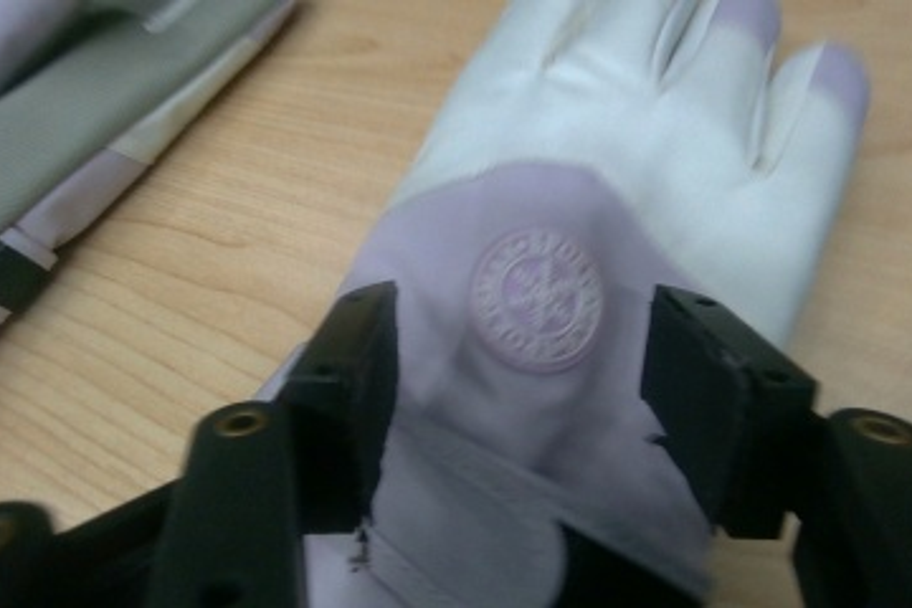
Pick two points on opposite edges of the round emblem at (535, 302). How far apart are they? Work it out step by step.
Real size ≈ 3.0 cm
Opposite edges: (535, 229), (535, 371)
Size in pixels = 371 − 229 = 142 px
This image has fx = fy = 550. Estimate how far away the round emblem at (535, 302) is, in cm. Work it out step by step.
Distance = focal length × real size / size in pixels = 550 × 3.0 / 142 = 11.6 cm
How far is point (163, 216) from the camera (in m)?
0.18
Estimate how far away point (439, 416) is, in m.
0.10
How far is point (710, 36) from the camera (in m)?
0.14
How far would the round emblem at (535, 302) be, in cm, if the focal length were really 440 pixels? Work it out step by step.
Distance = focal length × real size / size in pixels = 440 × 3.0 / 142 = 9.3 cm
